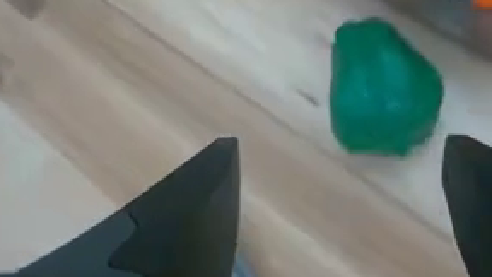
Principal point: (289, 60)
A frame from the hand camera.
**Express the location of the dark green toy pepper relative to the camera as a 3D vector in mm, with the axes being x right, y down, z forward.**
(35, 7, 207)

